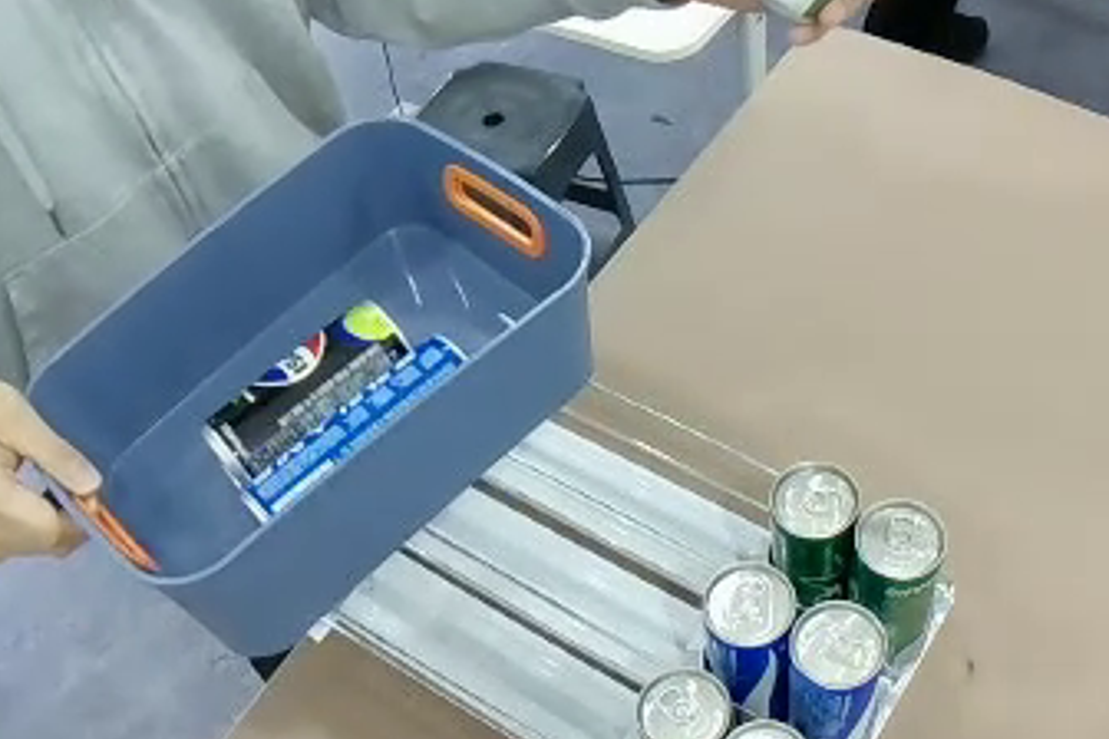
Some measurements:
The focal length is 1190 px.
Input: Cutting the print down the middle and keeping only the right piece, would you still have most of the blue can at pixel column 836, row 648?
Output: yes
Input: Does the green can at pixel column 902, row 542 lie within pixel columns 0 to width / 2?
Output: no
